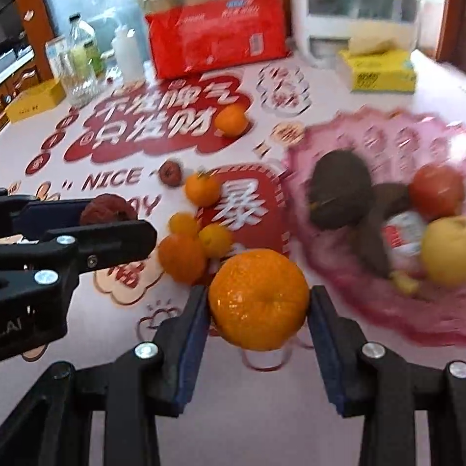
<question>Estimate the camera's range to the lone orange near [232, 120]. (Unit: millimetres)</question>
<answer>Roughly 383mm from the viewpoint.</answer>
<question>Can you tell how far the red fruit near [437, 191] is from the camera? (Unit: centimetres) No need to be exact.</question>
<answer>It's about 24cm away.</answer>
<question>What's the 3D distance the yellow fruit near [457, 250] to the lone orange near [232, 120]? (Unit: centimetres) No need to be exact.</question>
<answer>It's about 31cm.</answer>
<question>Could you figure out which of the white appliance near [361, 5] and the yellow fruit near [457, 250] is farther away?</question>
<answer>It's the white appliance.</answer>
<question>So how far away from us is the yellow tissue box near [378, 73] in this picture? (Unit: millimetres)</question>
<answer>444mm, roughly.</answer>
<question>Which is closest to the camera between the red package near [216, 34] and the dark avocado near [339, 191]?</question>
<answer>The dark avocado is closer to the camera.</answer>
